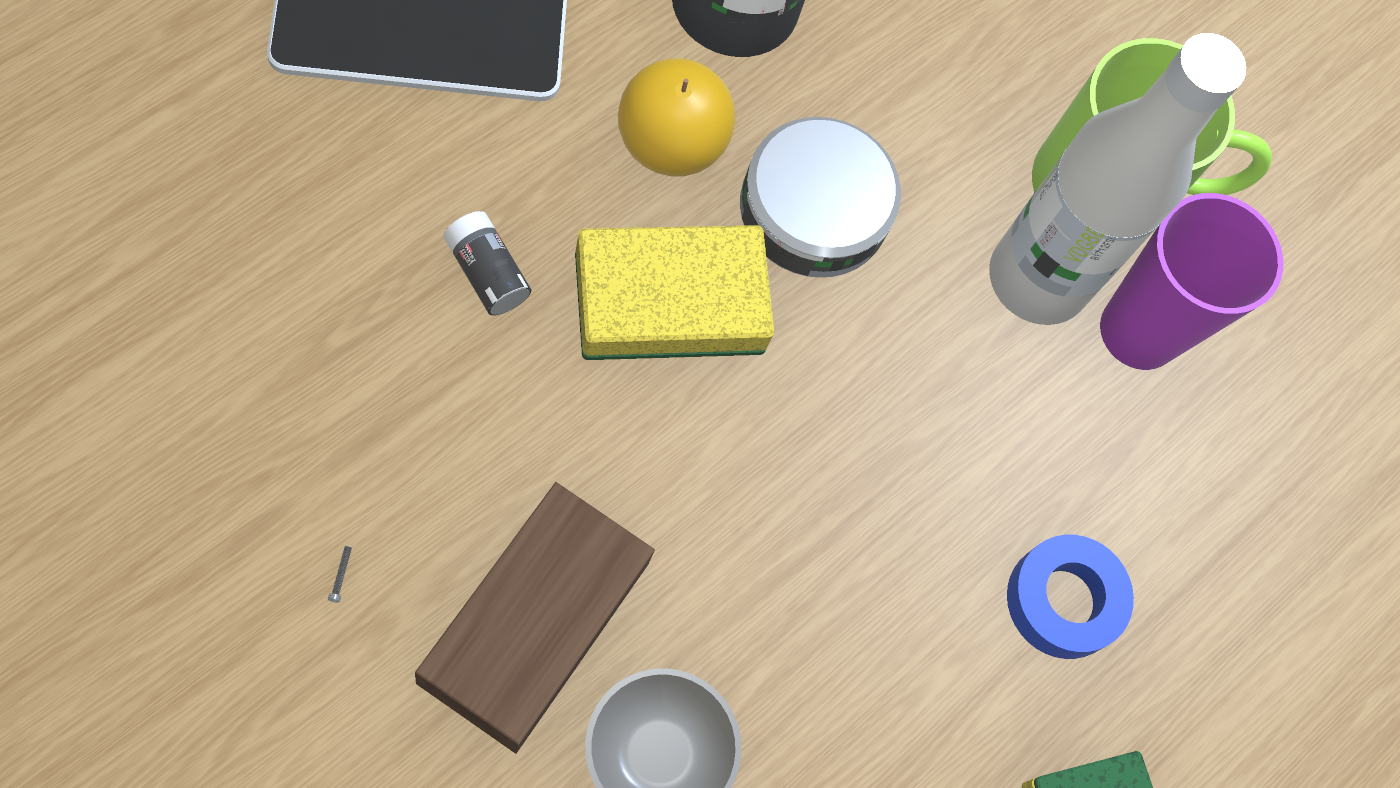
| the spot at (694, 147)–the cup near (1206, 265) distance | 0.283 m |
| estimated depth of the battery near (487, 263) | 0.880 m |
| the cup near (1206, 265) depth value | 0.908 m |
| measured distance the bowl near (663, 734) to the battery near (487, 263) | 0.258 m |
